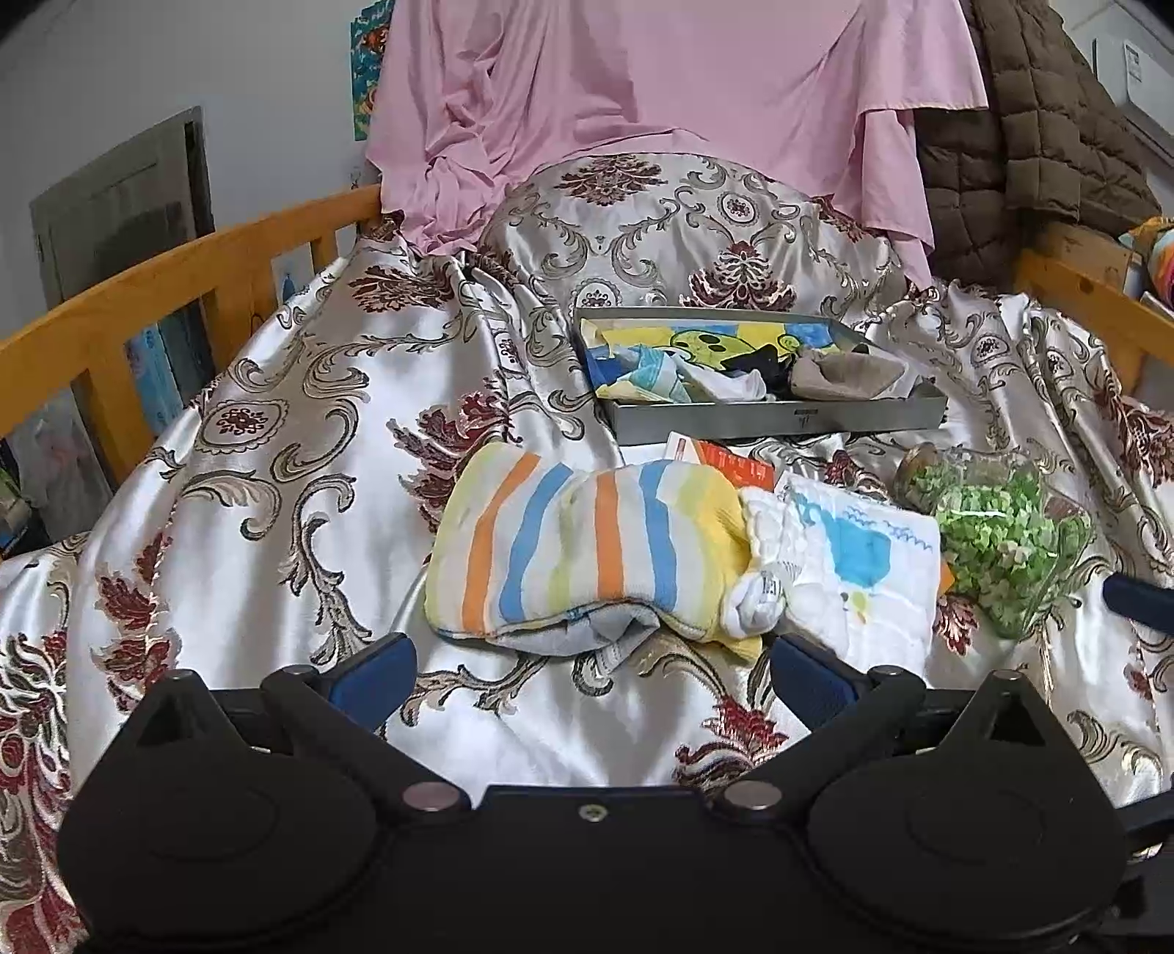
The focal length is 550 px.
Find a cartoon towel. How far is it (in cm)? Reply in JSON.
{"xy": [552, 558], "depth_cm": 24.6}
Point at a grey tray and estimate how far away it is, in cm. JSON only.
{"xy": [919, 412], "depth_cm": 46.8}
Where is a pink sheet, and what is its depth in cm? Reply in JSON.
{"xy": [491, 91], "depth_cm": 88.3}
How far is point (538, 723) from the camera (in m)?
0.22
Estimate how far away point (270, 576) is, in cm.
22.7
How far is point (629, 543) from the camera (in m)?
0.24
